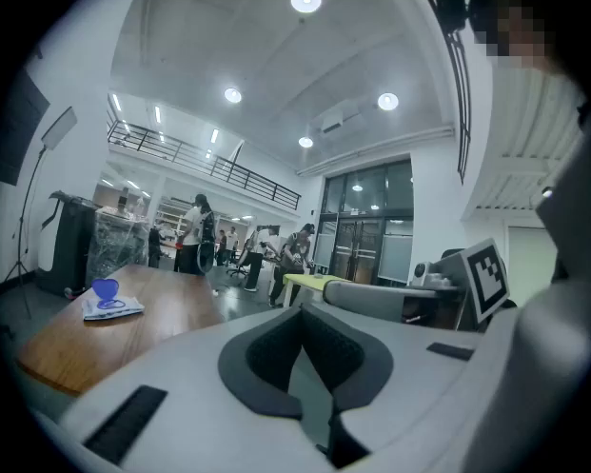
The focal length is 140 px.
**I need the actual distance from the point at column 339, row 288 to the point at column 287, row 228, not the on-screen one.**
674 cm

**How much farther off is the point at column 356, row 236 than the point at column 339, row 288?**
454 cm

**Checking: how far is the point at column 287, row 228 from my camera right now?**
684 cm

**Which object, the point at column 347, row 177 or the point at column 184, row 183, has more distance to the camera?**
the point at column 347, row 177

**Estimate the distance that separates the point at column 356, row 236 and the point at column 342, row 254.**
81 cm

**distance camera the point at column 318, row 160**
576 cm

**Checking: how far is the point at column 342, row 254 from my camera right now?**
493 cm

